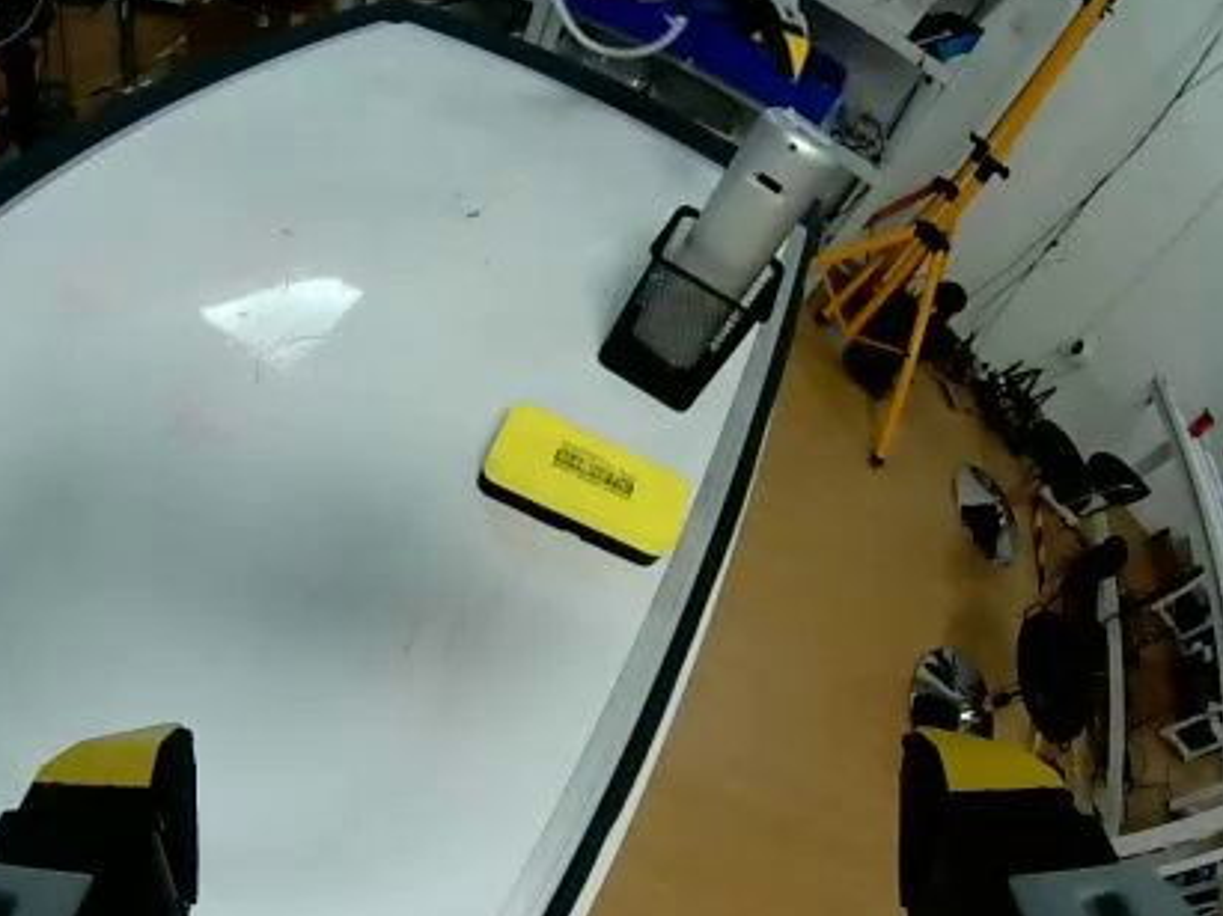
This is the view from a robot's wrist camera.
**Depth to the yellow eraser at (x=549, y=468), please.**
about 0.33m

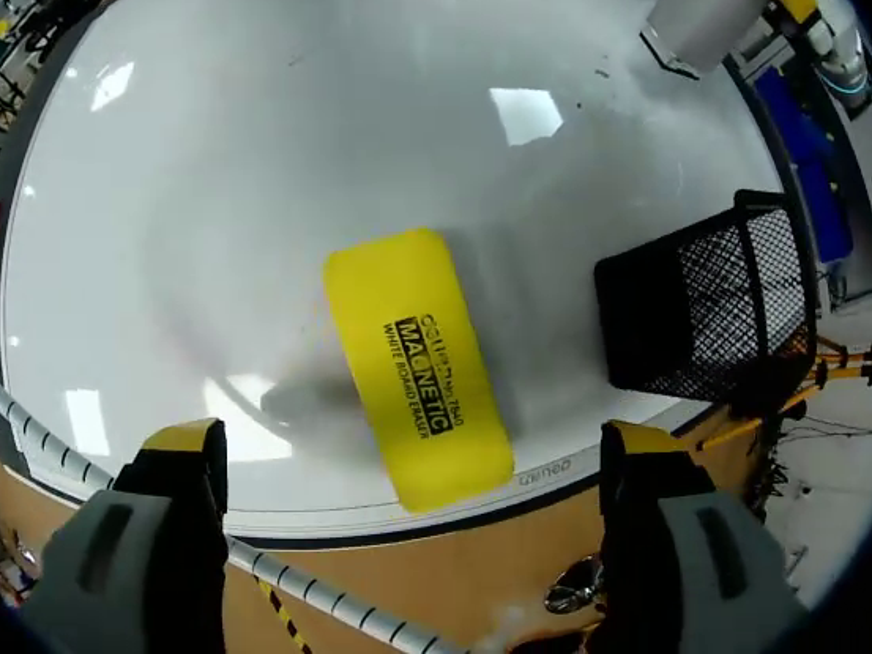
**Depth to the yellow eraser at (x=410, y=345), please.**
about 0.12m

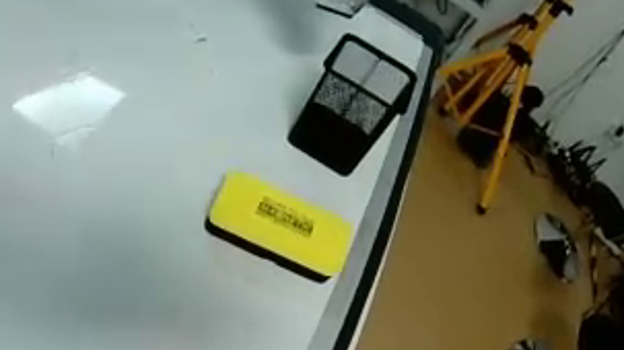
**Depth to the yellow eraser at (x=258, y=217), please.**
about 0.33m

